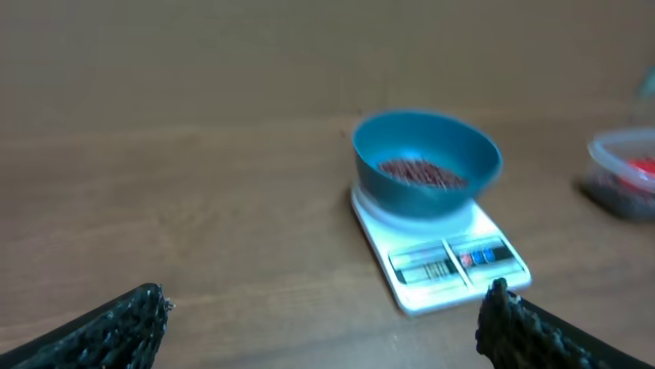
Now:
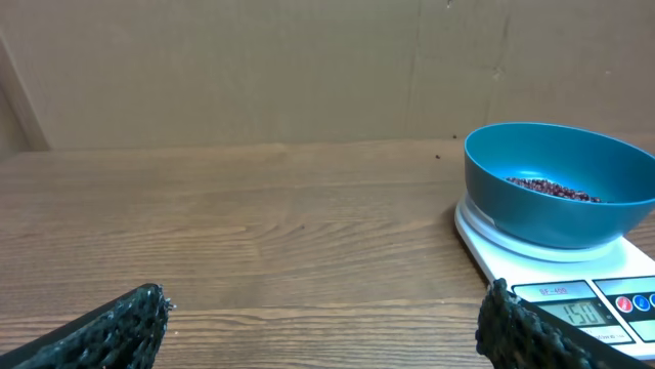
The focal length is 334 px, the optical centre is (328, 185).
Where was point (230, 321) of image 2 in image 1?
hidden
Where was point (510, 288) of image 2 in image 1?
[388, 257]
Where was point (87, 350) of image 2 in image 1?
on the gripper
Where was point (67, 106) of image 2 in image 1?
out of view
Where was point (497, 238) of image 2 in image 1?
[381, 215]
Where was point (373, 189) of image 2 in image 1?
[282, 171]
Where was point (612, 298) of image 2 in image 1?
[460, 258]
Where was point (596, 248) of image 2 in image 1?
[451, 216]
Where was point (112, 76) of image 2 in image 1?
out of view
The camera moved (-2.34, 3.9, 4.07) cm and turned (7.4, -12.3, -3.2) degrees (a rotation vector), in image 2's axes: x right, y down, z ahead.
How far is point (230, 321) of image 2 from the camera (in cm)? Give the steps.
Same point in image 1: hidden, so can't triangulate
Estimated depth ≈ 28.5 cm
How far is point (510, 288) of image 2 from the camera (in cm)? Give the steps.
Same point in image 1: (388, 257)
Lens distortion: small
Without the rotation = (388, 257) rotated by (-7.4, 12.3, 3.2) degrees = (464, 316)
Parallax in x = 464 - 510 = -46 px
Pixels from centre = 464 - 328 = 136 px
Depth = (focal length * move right - pixels from centre * move ahead) / parallax = (334 * (-2.34) - 136 * 4.07) / (-46) = (-781.56 - 553.52) / (-46) = -1335.08 / (-46) = 29.0 cm
